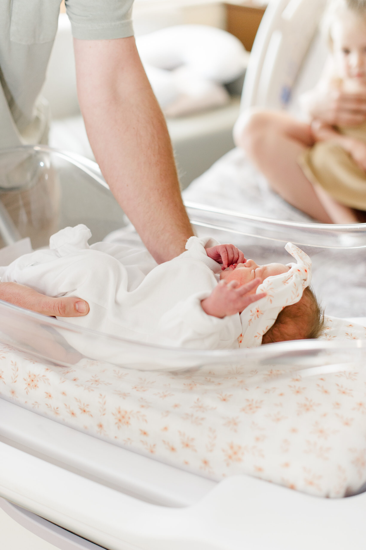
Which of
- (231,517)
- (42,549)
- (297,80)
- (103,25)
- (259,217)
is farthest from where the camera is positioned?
(297,80)

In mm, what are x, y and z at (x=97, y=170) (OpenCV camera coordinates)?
(-177, -215, 991)

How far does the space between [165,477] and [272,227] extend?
20.2 inches

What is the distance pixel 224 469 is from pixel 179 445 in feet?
0.17

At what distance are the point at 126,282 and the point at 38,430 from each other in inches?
8.2

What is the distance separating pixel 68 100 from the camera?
2271mm

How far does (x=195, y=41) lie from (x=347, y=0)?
1004 mm

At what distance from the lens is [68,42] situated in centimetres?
218

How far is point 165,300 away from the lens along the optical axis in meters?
0.60

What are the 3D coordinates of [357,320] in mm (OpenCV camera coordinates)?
(272, 71, 751)

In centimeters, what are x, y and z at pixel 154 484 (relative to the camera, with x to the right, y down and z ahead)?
(-3, 21, 49)

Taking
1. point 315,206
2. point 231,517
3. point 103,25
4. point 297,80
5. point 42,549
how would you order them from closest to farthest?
point 231,517 < point 42,549 < point 103,25 < point 315,206 < point 297,80

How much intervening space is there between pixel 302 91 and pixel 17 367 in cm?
182

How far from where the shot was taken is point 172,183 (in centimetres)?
77

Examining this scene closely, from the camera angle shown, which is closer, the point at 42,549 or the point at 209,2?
the point at 42,549

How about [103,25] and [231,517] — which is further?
[103,25]

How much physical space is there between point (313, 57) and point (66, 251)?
1687mm

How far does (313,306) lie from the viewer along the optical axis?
25.6 inches

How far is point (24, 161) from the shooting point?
3.08 feet

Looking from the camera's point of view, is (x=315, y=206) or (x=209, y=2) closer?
(x=315, y=206)

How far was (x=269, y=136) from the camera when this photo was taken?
1.66m

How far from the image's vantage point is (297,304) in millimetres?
636

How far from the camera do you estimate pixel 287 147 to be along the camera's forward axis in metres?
1.62
